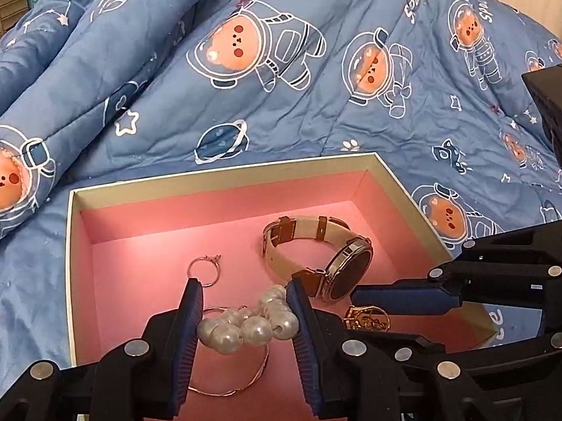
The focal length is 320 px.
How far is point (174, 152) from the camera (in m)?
0.250
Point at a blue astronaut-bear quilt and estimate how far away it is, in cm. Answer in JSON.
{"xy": [218, 32], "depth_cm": 22.7}
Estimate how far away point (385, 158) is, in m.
0.287
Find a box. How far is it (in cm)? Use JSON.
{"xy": [134, 235], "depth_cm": 19.6}
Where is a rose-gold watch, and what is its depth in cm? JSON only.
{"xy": [347, 268], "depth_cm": 16.5}
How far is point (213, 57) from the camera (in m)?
0.224
